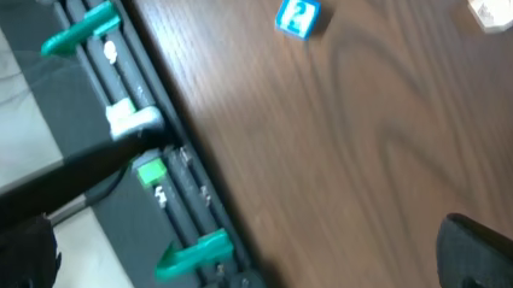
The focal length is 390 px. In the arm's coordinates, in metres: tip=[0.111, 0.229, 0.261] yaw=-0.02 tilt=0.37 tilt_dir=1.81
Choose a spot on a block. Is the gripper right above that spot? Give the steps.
Block: at (502, 5)
Where the gripper would land: (270, 118)
Offset right in the image ~ 0.183 m
Offset up in the image ~ 0.098 m
Image right, in the arm's axes = (cos(yaw), sin(yaw)) = (cos(-0.02), sin(-0.02)) = (1.000, -0.020)
Image up, in the arm's axes = (-sin(yaw), cos(yaw)) = (0.020, 1.000)
Move = offset right * image right + offset up * image up = 0.183 * (1.000, -0.020) + 0.098 * (0.020, 1.000) = (0.185, 0.094) m
Target = tip + move = (0.111, 0.229) + (0.185, 0.094) = (0.296, 0.323) m
Length of the move = sqrt(0.185**2 + 0.094**2) = 0.208 m
Lined up (within 0.02 m)? 0.208 >= 0.02, so no
